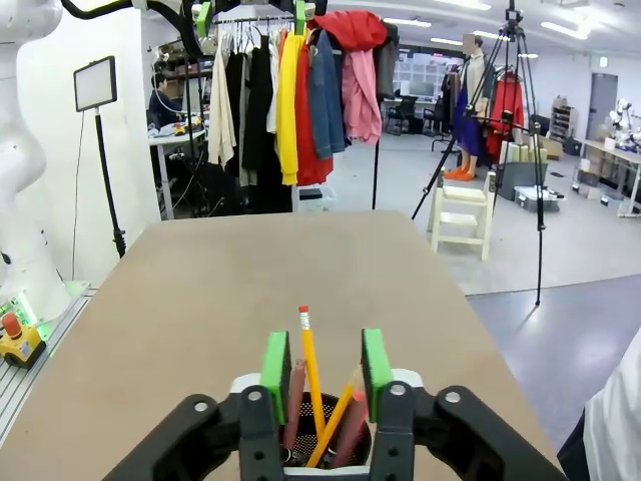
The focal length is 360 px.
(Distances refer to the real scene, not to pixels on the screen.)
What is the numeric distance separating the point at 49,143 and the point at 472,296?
93.27 inches

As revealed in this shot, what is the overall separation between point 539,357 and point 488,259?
1037 mm

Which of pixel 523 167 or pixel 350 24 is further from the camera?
pixel 523 167

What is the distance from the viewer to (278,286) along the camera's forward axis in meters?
0.564

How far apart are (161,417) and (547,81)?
7673mm

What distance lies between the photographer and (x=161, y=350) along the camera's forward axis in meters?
0.430

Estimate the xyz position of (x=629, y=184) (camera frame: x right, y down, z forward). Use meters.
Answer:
(4.596, -1.033, 3.944)

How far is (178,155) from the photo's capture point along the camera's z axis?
321.7 cm

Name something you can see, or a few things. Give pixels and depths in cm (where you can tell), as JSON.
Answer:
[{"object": "tripod", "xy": [516, 120]}, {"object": "white stool", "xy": [463, 214], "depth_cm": 273.1}, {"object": "clothes rack", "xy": [291, 90], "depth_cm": 148.6}]

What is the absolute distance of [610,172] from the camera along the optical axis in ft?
14.026

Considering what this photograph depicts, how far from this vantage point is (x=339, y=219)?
2.598 ft

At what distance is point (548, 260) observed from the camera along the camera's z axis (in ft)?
8.040

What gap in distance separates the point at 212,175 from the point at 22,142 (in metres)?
2.509

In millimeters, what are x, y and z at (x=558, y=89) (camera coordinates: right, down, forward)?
(4534, -3145, 5406)

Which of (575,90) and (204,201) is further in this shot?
(575,90)

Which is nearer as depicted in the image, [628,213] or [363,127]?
[363,127]

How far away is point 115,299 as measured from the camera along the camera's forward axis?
0.527 meters

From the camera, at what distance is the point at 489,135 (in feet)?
12.291
